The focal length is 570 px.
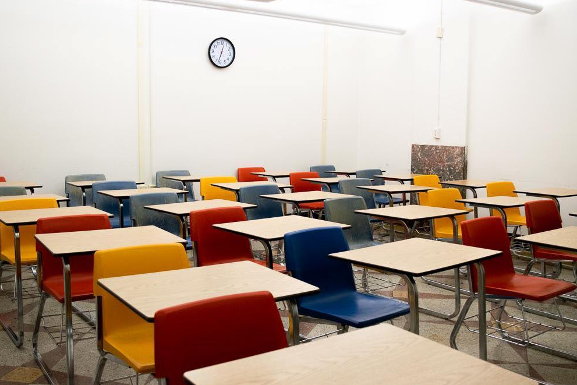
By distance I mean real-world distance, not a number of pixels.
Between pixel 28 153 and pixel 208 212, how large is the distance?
4.47 meters

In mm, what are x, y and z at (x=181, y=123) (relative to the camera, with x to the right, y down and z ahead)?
(-1625, -1048, 8622)

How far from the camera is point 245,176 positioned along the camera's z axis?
9034 mm

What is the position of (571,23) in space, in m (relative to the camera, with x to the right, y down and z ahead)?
(3.57, -2.13, 7.11)

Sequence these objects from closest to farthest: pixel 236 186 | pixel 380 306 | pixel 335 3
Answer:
pixel 380 306 → pixel 236 186 → pixel 335 3

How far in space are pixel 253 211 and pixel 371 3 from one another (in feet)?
19.8

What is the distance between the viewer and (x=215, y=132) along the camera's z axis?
9.00m

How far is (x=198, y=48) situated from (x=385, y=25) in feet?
9.92

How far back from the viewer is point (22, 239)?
4.50 metres

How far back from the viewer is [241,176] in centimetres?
901

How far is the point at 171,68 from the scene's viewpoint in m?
8.44

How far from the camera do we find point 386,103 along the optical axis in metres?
9.97

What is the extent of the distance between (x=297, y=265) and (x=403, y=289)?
8.23 feet

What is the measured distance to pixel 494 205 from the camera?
5273mm

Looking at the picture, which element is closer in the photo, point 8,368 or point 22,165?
point 8,368

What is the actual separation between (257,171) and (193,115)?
1.36m

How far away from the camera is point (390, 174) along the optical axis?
9.12 metres

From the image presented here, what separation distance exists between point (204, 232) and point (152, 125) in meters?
4.73

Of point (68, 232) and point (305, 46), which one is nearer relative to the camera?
point (68, 232)

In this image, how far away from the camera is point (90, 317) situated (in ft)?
14.7

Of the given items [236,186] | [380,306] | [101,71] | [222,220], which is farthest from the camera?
[101,71]

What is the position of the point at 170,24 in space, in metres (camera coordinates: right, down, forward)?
(-1.75, -2.49, 8.35)

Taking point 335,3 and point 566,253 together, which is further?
point 335,3
